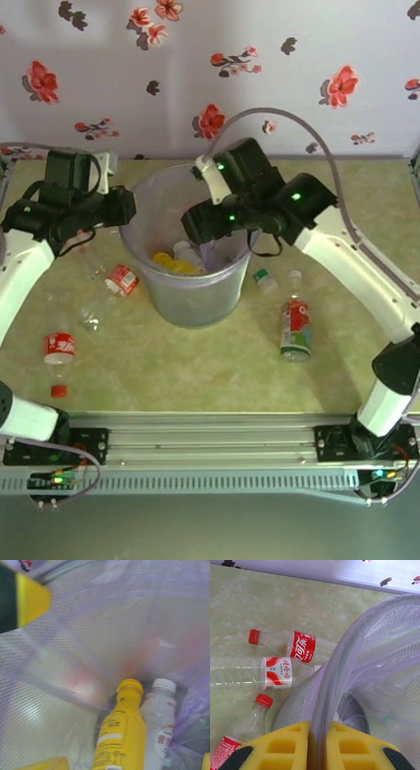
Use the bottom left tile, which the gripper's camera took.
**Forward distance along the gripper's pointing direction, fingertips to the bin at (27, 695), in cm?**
Along where the gripper points, the separation between its tips and the bin at (27, 695) is 12.0 centimeters.

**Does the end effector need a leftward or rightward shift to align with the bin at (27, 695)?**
To reach the bin at (27, 695), the hand has to go left.

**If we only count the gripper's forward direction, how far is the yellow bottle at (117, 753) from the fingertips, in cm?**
Moving straight along its axis, the tool tip reaches the level of the yellow bottle at (117, 753) after 11.7 centimeters.

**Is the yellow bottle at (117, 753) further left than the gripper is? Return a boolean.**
true

